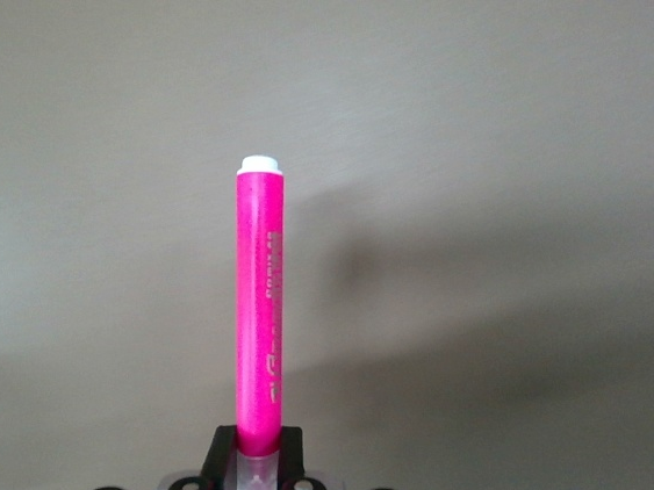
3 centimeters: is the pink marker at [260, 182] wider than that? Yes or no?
No.
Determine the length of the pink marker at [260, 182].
~9.4 centimeters.
